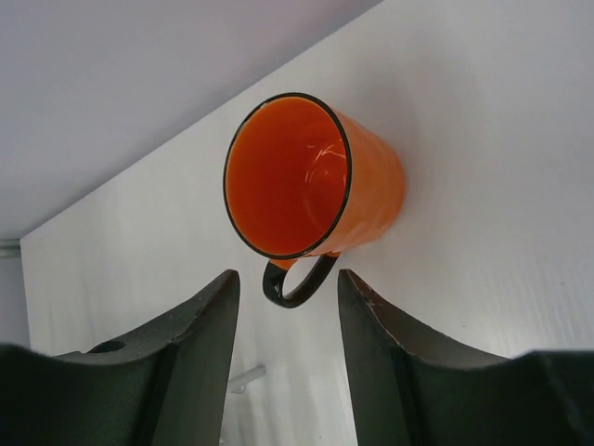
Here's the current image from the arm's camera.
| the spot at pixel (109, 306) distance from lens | 46.0cm |
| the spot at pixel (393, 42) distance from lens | 24.4cm |
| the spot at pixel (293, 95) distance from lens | 18.4cm |
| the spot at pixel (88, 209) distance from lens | 49.0cm |
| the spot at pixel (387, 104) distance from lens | 24.7cm |
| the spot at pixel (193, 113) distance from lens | 36.1cm |
